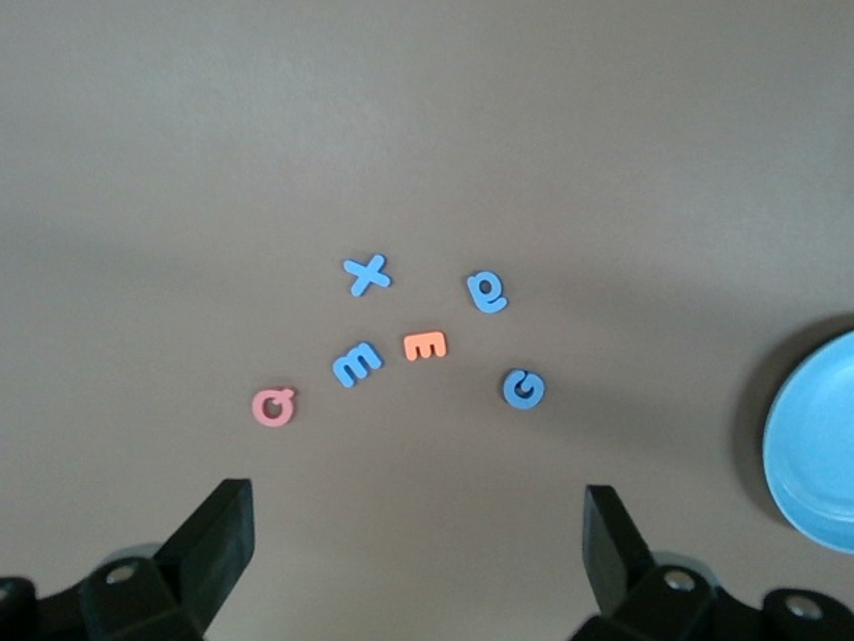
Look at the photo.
Question: Relative to the TCP, is the blue cross-shaped letter near (368,273) off to the right?
A. No B. Yes
Answer: A

Question: Robot, how far forward along the gripper's axis is the blue cross-shaped letter near (368,273) from your fingertips?
A. 0.028 m B. 0.060 m C. 0.130 m D. 0.282 m
Answer: D

